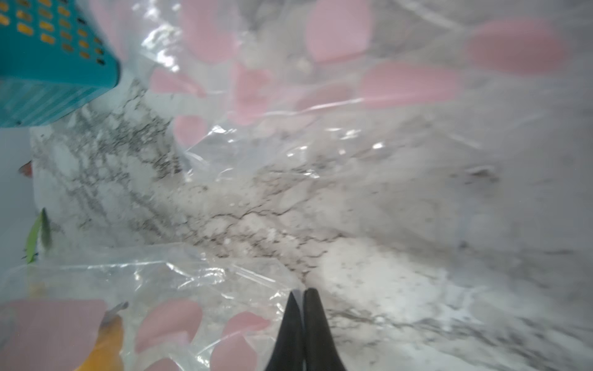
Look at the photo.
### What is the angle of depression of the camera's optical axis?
61°

